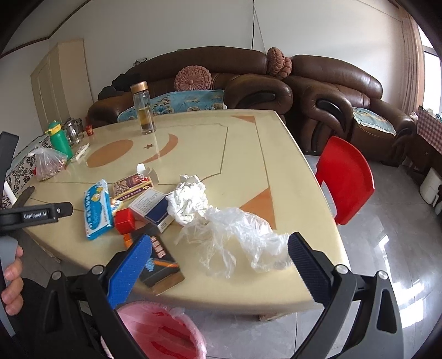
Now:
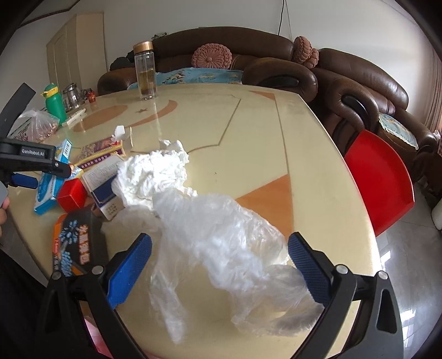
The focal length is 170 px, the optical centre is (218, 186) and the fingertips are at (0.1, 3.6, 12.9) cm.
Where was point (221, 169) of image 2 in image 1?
[226, 189]
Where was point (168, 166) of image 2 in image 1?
[194, 194]
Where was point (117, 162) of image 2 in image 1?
[155, 194]
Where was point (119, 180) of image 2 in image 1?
[173, 207]
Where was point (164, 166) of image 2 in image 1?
[192, 194]
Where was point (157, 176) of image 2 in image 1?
[193, 201]
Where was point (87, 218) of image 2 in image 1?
[153, 232]
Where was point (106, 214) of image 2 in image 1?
[160, 228]
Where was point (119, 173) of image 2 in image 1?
[172, 203]
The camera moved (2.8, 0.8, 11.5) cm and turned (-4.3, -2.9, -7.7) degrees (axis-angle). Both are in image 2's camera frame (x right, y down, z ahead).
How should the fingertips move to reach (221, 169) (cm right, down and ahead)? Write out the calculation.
In image 1: (226, 189)
Lens distortion: small
Corrected for the turn = (226, 189) rotated by (4.3, 2.9, 7.7) degrees = (235, 178)
Disparity in x = 235 - 221 = 14 px
Pixels from centre = 235 - 218 = 17 px
Depth = (focal length * move right - pixels from centre * move ahead) / disparity = (170 * 2.8 - 17 * 11.5) / 14 = (476 - 195.5) / 14 = 280.5 / 14 = 20.0 cm
Right of the camera = (x - centre x) * depth / focal length = (221 - 218) * 20.0 / 170 = 0.4 cm
Down from the camera = (y - centre y) * depth / focal length = (169 - 186) * 20.0 / 170 = -2.0 cm
From the fingertips = (right, down, depth) - fingertips = (0.4, -2.0, 20.0) - (0.1, 3.6, 12.9) = (0.3, -5.6, 7.1) cm
Between the fingers? no
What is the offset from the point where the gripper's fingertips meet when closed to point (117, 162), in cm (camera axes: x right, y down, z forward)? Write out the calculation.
In image 1: (155, 194)
Lens distortion: too large to triangulate
Estimated depth: about 18.5 cm
Right of the camera: about -12.8 cm
Down from the camera: about -3.0 cm
From the fingertips = (right, down, depth) - fingertips = (-12.8, -3.0, 18.5) - (0.1, 3.6, 12.9) = (-12.9, -6.6, 5.6) cm
Between the fingers? no
